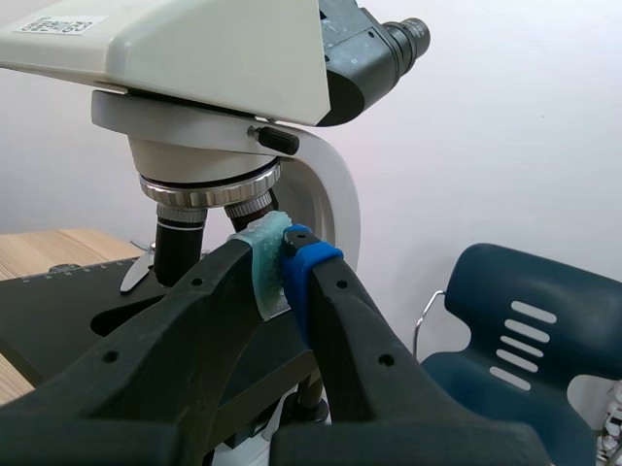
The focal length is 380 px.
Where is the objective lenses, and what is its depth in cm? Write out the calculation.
Location: (180, 244)
Edge pixels: (156, 244), (200, 249)
Span in the image = √((200 - 156)² + (249 - 244)²) = 44 px
Physical span ≈ 2.1 cm
Distance = focal length × physical span / span in the image = 380 × 2.1 / 44 = 18.1 cm
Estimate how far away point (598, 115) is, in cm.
95.7
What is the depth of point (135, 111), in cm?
14.1
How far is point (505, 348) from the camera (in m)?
1.028
